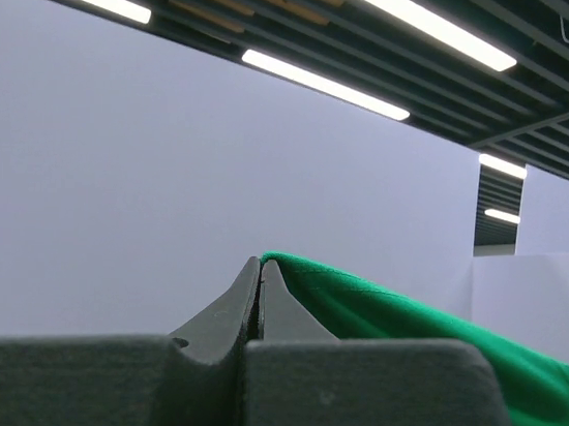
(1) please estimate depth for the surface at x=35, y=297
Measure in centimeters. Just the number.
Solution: 60.3
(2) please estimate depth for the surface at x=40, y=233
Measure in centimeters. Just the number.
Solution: 61.0
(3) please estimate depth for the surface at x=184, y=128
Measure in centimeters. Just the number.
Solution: 71.8
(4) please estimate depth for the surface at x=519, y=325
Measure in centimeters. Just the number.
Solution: 89.1
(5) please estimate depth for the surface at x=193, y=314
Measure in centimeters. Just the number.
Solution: 70.4
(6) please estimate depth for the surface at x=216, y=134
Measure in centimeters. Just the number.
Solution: 74.4
